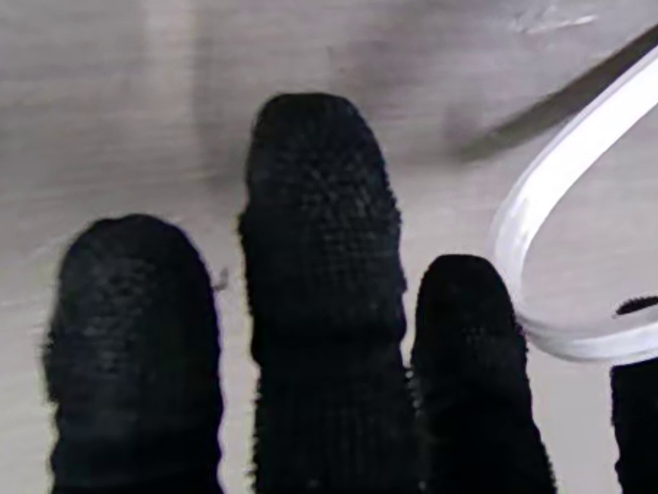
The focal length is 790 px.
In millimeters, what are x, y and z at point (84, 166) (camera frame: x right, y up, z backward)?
(-41, 14, -148)

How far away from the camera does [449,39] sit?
0.14 m

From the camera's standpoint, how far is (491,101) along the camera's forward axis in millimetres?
158

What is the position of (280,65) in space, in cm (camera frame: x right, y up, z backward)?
(-0.7, 3.1, -14.1)

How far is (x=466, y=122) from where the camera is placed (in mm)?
160

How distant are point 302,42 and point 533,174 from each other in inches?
2.05

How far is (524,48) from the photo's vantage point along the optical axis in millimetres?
149

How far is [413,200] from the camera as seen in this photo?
6.83 inches

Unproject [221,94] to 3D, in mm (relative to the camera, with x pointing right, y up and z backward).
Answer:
(-17, 26, -143)

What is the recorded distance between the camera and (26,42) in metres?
0.13

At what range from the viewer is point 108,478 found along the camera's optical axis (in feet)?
0.29

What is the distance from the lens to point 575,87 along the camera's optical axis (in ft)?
0.53

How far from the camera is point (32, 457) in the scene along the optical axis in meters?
0.21
